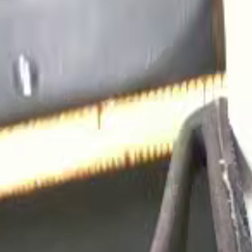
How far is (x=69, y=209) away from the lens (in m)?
0.258

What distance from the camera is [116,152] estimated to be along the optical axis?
0.243 meters

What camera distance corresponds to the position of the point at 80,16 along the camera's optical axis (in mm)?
219

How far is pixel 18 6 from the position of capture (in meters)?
0.225

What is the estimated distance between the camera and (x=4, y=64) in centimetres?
22.5

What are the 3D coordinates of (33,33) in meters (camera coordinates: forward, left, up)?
(0.223, 0.034, 0.035)

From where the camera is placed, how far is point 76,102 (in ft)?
0.725

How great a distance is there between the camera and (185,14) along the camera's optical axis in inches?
8.34

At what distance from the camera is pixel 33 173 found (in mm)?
246

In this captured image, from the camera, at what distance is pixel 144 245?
24.6 centimetres
